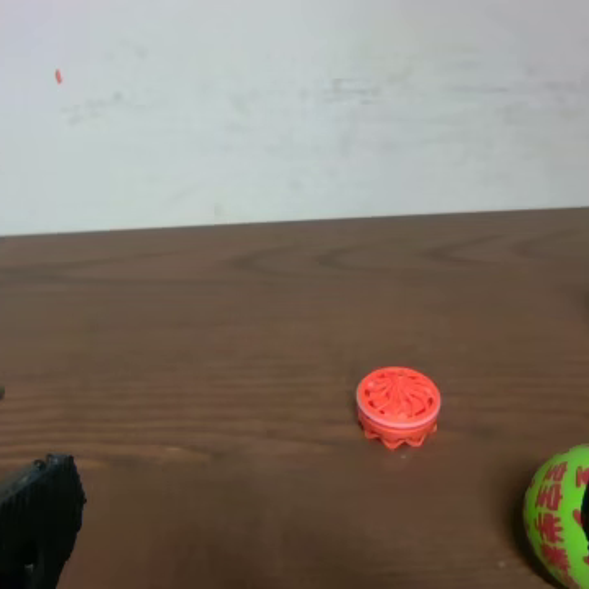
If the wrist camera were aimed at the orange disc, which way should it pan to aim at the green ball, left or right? right
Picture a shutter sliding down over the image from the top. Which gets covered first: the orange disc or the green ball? the orange disc
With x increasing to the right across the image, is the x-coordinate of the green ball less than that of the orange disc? no
